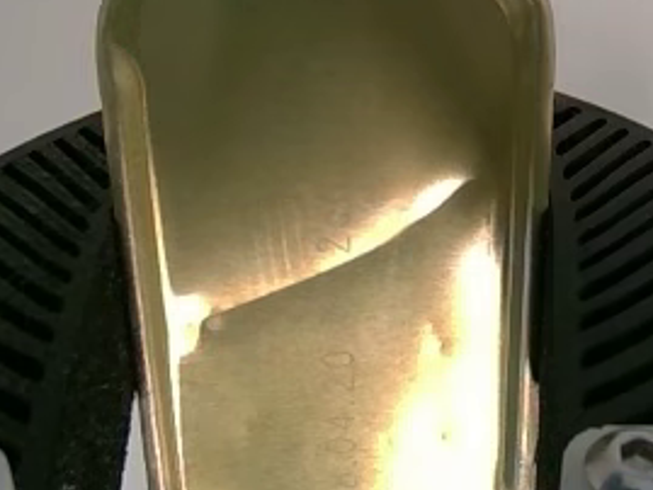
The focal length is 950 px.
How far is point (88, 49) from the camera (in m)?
0.249
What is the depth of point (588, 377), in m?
0.084
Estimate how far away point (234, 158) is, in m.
0.103
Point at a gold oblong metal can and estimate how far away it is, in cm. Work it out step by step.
Pixel: (328, 23)
Endpoints: (122, 225), (535, 225)
Size in the image = 535 - 122 = 413 px
Actual size ≈ 4.6 cm
Distance from the camera = focal length × actual size / size in the image = 950 × 4.6 / 413 = 10.6 cm
